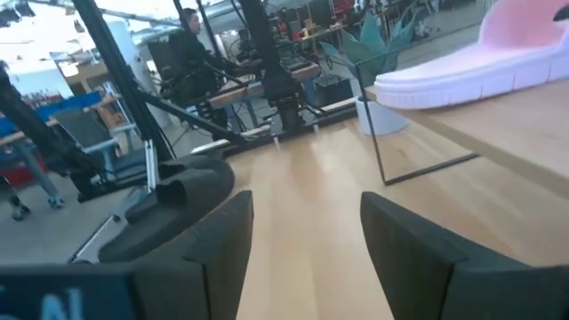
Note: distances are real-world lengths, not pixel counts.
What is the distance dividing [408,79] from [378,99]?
0.037 m

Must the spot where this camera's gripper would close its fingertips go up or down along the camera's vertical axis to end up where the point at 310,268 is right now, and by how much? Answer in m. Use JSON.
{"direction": "down", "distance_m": 0.110}

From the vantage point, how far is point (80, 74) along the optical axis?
3429 mm

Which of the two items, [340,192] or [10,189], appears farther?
[10,189]

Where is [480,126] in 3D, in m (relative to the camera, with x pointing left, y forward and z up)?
(-0.138, 0.198, 0.022)

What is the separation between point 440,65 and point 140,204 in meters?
0.554

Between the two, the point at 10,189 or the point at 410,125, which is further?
the point at 10,189

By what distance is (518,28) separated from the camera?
0.859 ft

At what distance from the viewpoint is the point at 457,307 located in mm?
56

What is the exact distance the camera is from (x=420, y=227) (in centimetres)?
7.4

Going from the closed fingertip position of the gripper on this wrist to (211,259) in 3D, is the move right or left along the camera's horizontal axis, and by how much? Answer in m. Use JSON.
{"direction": "left", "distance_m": 0.026}

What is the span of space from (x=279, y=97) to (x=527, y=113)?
0.555 meters

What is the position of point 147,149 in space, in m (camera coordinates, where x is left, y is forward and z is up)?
(0.324, 0.676, 0.020)

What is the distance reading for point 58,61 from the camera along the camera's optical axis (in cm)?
328.9

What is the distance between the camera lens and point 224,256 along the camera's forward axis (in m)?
0.068

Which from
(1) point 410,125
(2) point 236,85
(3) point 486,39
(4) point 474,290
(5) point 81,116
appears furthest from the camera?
(5) point 81,116

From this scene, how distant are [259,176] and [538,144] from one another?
1.635 ft

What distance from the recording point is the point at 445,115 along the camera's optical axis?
0.230 meters

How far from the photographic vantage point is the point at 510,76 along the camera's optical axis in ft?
0.703

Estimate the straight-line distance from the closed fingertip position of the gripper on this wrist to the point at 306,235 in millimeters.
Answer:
294

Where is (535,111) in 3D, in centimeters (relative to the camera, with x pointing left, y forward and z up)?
(-17.1, 19.2, 3.2)

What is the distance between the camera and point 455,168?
16.00 inches

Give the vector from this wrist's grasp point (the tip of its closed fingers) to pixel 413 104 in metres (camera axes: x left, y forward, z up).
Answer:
(-0.101, 0.134, 0.064)

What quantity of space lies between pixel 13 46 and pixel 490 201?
14.219 ft

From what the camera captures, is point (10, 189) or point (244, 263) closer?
point (244, 263)

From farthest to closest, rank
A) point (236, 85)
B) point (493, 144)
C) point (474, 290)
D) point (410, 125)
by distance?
point (236, 85), point (410, 125), point (493, 144), point (474, 290)

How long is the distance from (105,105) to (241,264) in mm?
3400
